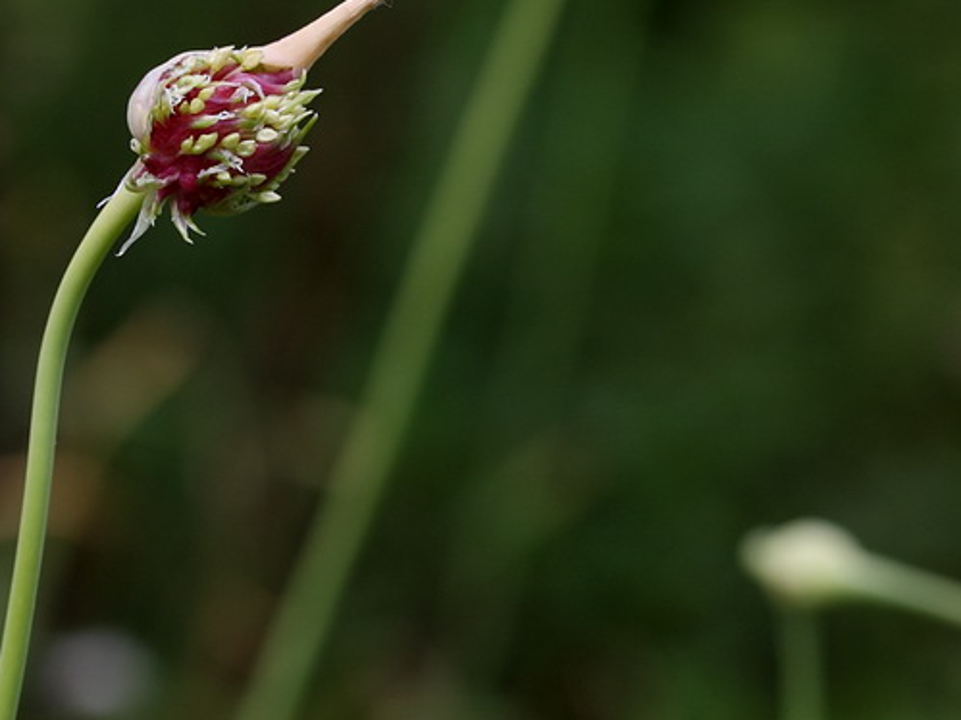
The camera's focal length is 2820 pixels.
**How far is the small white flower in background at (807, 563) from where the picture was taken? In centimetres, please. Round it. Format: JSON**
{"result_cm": 33}

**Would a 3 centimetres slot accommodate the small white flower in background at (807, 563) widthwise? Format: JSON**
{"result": true}

